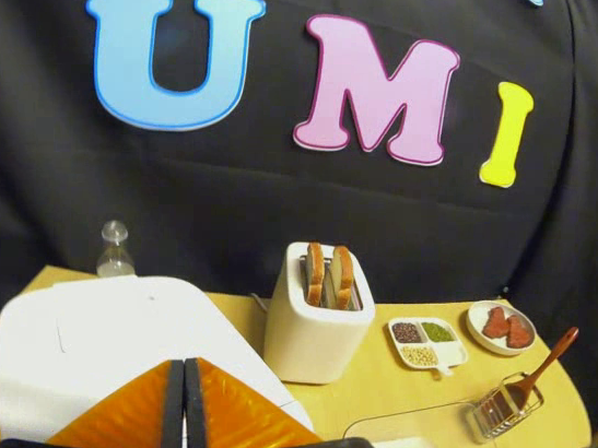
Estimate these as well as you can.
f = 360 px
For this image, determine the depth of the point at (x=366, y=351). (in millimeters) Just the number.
584
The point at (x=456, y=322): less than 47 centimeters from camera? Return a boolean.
false
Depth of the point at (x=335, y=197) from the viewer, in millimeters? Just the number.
682
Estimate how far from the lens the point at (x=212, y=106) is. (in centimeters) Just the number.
56.1
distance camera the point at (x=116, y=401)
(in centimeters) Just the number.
10.1
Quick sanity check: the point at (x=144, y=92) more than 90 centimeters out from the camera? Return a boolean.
false
